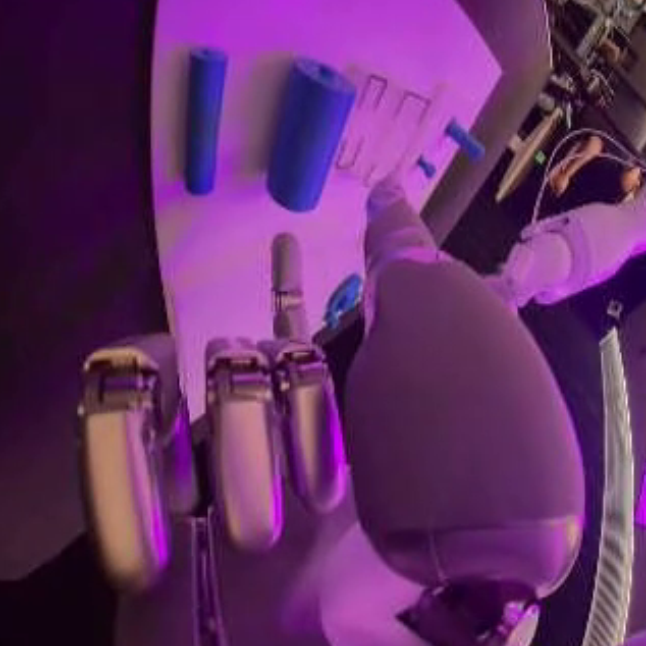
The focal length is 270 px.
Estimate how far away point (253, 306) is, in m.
0.233
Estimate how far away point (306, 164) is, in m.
0.129
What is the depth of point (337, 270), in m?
0.328
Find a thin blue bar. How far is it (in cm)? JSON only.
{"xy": [206, 119], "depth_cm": 8.5}
